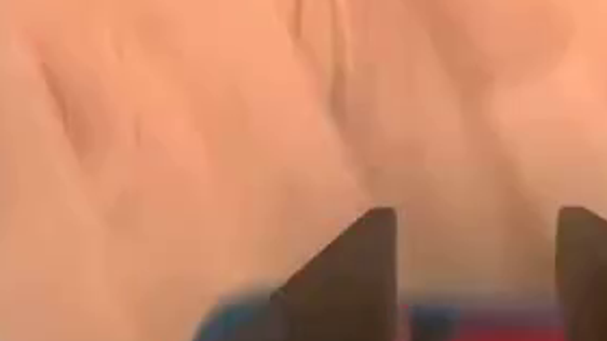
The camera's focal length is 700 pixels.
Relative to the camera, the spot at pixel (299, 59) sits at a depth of 26.1 centimetres.
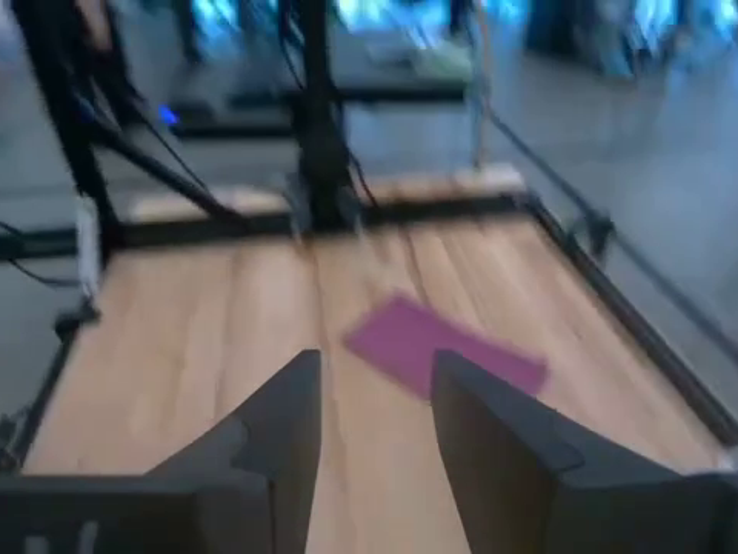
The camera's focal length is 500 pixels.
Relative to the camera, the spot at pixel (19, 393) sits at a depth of 57.1 centimetres.
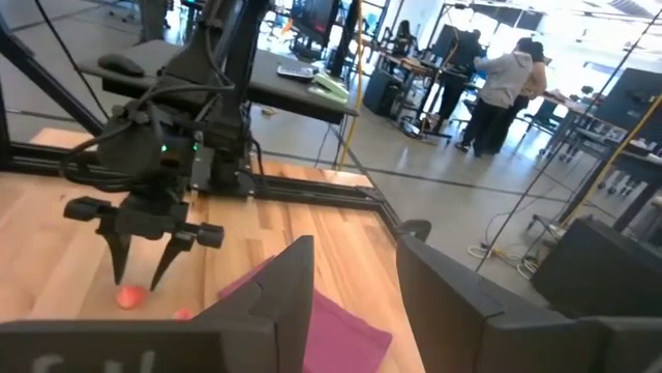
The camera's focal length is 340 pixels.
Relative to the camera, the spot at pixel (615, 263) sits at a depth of 185.9 centimetres.
